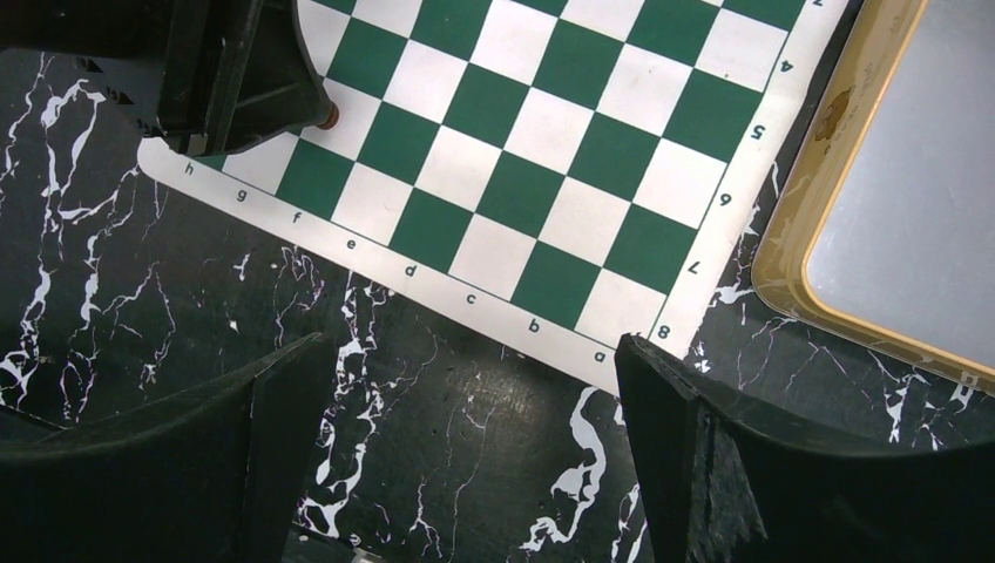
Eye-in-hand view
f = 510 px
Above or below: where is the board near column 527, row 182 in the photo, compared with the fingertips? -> Above
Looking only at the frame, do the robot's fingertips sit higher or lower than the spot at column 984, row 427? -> Higher
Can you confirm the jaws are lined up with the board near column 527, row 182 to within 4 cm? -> No
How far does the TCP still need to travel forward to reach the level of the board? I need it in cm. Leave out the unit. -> 13.5
